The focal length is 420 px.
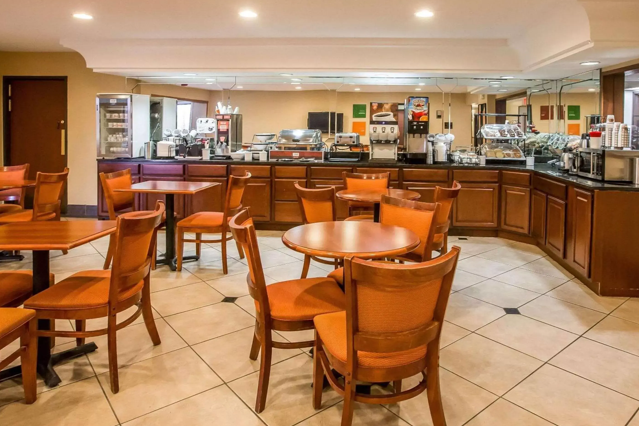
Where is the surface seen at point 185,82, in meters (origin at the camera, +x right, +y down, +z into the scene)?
(-2.27, -2.20, 7.13)

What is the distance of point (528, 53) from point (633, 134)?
178 centimetres

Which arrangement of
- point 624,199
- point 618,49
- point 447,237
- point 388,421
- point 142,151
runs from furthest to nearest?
point 142,151 > point 447,237 > point 618,49 > point 624,199 > point 388,421

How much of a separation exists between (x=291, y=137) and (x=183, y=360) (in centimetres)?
489

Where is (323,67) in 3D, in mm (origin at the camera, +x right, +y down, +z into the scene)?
(64, -2098, 6065)

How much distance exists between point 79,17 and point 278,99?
119 inches

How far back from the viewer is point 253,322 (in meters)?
3.14

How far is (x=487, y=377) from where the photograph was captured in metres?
2.41

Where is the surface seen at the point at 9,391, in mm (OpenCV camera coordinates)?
(-1634, 939, 2228)

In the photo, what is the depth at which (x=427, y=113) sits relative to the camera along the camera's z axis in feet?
20.3

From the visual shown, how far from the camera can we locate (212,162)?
6.40 metres

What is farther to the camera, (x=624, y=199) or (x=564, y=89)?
(x=564, y=89)

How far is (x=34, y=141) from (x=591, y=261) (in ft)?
27.3

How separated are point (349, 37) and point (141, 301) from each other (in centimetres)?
463

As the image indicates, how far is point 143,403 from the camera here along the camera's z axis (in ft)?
7.09

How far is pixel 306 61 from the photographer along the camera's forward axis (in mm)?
6073

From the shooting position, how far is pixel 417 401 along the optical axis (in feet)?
7.15

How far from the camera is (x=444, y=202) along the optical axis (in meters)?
3.70

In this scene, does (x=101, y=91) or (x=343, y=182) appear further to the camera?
(x=101, y=91)

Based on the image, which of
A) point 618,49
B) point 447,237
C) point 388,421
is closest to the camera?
point 388,421

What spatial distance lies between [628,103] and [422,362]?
542cm

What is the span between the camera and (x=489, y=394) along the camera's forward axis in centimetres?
225

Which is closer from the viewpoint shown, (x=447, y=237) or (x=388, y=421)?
(x=388, y=421)
